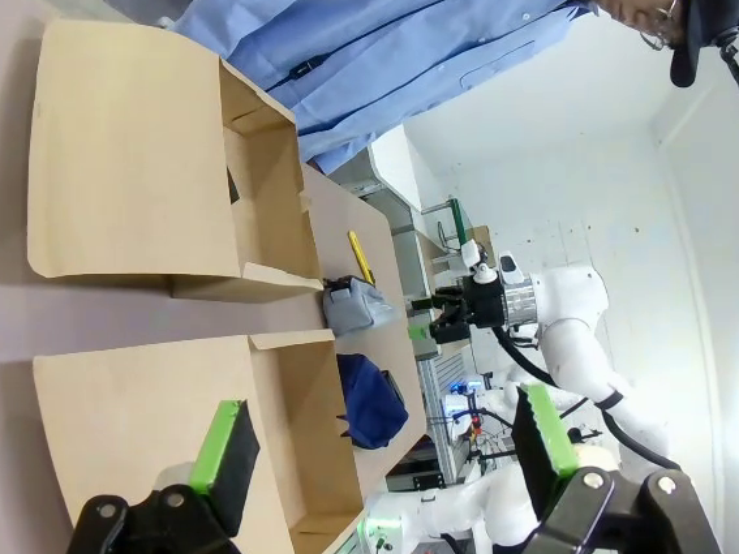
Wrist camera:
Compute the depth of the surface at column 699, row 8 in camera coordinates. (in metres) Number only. 0.461
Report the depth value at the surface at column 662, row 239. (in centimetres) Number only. 330.1
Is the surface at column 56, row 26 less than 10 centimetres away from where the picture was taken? nope
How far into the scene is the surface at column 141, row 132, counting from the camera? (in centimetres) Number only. 34.1
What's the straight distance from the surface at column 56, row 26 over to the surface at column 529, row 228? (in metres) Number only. 3.759
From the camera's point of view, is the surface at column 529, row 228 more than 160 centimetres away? yep
